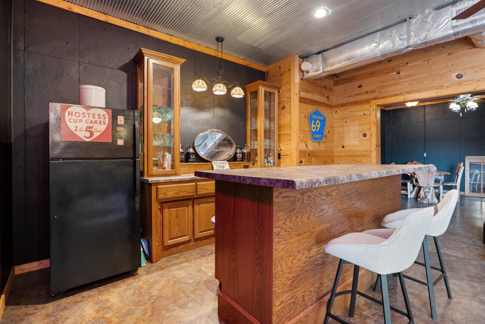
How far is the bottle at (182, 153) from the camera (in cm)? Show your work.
Edge pixels: (180, 143), (181, 163)
True size ~ 28.6 cm
Size in the image = sqrt((181 - 180)**2 + (163 - 143)**2) = 20 px
Focal length ~ 220 px
Distance = focal length * true size / size in the image = 220 * 28.6 / 20 = 314.6 cm
